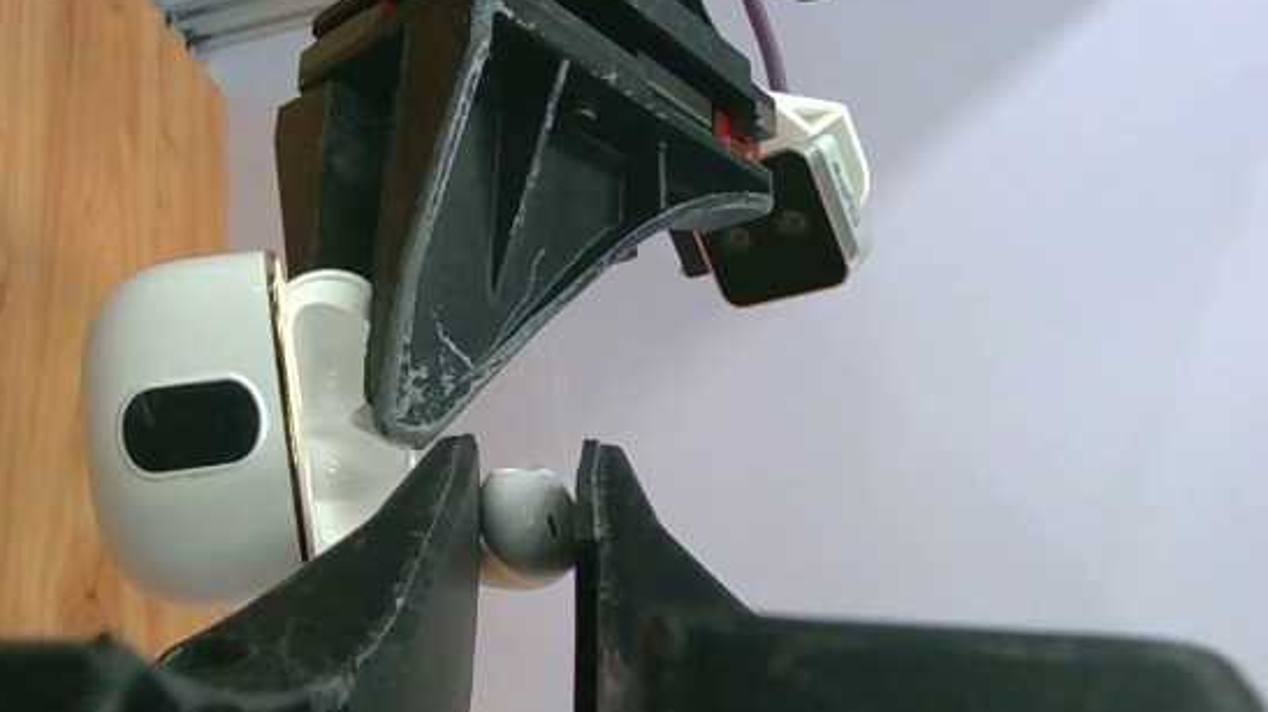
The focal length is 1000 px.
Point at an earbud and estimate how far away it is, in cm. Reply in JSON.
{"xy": [525, 495], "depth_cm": 13.5}
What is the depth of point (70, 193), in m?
0.564
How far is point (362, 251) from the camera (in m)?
0.197
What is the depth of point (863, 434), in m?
0.629
